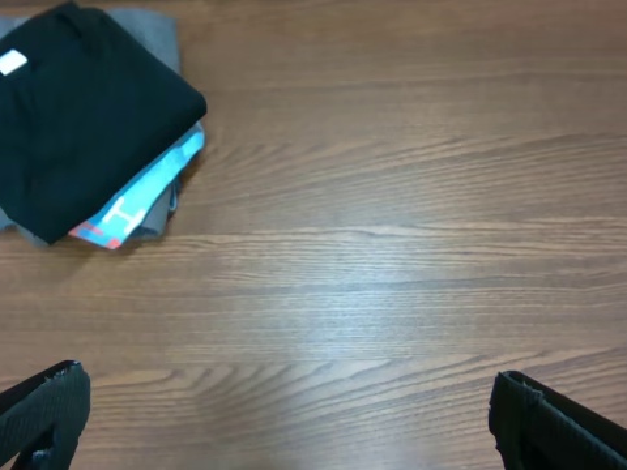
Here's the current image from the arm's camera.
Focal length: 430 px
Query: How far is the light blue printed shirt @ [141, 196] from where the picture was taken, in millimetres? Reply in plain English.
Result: The range from the camera to the light blue printed shirt @ [141, 196] is 449 millimetres.
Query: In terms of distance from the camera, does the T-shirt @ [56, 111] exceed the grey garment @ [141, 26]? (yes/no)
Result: no
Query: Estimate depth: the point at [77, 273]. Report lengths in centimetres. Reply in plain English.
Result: In this image, the depth of the point at [77, 273] is roughly 50.7 centimetres.
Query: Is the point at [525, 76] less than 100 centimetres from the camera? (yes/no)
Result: yes
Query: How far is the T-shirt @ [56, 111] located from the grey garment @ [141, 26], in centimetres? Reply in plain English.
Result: A string stretched from the T-shirt @ [56, 111] to the grey garment @ [141, 26] would measure 16.1 centimetres.
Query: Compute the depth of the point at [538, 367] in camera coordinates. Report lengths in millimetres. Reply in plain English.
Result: From the viewpoint of this photo, the point at [538, 367] is 505 millimetres away.
